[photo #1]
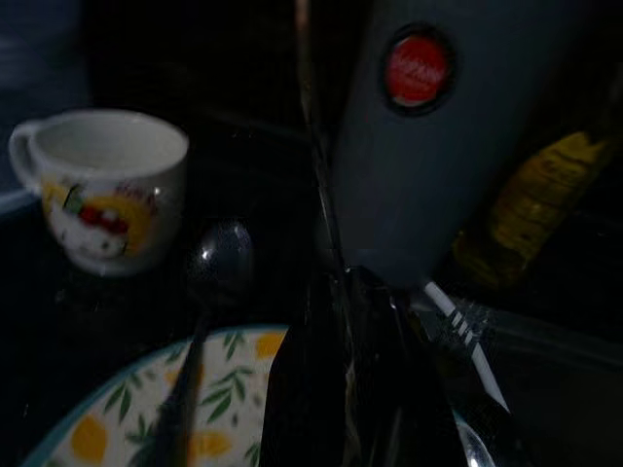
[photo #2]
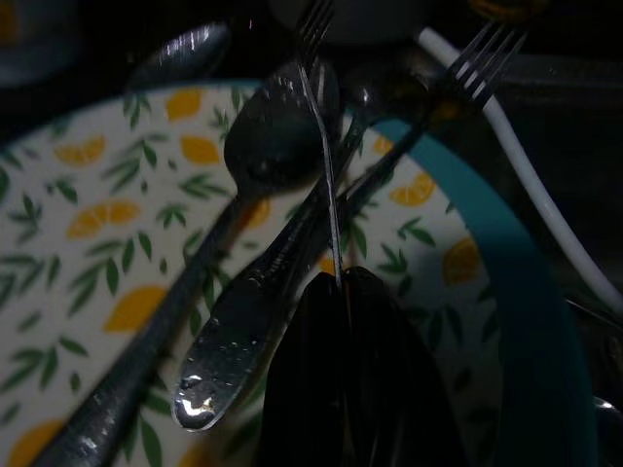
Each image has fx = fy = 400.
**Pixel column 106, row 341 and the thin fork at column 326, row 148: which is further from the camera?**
My answer is the thin fork at column 326, row 148.

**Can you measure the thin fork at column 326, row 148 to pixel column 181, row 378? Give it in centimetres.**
Roughly 9.3 centimeters in a straight line.

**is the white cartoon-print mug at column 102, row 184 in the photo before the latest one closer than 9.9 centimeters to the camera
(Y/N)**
N.

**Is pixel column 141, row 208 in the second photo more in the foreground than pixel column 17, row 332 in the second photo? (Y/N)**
N.

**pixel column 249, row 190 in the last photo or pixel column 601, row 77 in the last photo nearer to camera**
Pixel column 249, row 190 in the last photo is the nearer one.

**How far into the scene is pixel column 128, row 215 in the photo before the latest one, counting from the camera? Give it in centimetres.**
I'd say 22.8 centimeters.

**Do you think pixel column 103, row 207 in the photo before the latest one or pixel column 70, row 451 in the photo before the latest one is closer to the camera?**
Pixel column 70, row 451 in the photo before the latest one is closest.

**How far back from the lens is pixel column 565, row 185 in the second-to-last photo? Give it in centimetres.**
Its depth is about 29.1 centimeters.

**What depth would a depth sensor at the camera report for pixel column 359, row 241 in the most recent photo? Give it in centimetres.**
About 13.8 centimeters.

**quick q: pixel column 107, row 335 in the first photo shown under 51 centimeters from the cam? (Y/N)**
Y.

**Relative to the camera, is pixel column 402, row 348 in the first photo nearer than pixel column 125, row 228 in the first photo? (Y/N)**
Y.

